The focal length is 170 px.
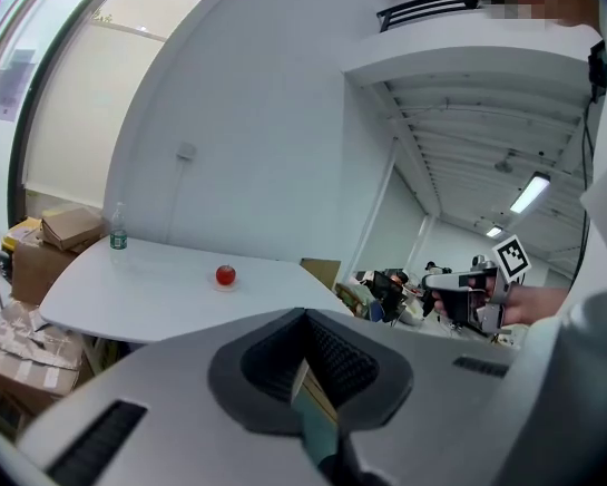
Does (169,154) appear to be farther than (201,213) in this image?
No

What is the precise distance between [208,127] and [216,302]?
848 millimetres

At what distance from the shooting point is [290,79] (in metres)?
0.82

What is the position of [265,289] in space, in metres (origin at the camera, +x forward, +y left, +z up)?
(0.735, 0.169, -0.209)

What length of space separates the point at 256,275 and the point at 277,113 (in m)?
0.99

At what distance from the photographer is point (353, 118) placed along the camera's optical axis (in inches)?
50.50

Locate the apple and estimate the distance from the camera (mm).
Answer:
(224, 276), 619 mm

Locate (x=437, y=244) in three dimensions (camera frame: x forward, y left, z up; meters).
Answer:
(4.655, -4.368, -0.112)

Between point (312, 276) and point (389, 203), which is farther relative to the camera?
point (389, 203)

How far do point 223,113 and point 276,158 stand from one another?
0.42 metres

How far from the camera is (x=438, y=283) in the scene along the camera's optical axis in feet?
0.74

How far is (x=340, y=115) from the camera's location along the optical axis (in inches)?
46.36

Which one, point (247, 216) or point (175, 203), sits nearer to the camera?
point (175, 203)

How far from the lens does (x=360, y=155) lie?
4.982 feet

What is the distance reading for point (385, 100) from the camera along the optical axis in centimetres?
131.2

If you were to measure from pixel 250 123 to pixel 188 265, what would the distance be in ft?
2.74

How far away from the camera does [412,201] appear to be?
11.773 feet

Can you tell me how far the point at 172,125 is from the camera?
584mm
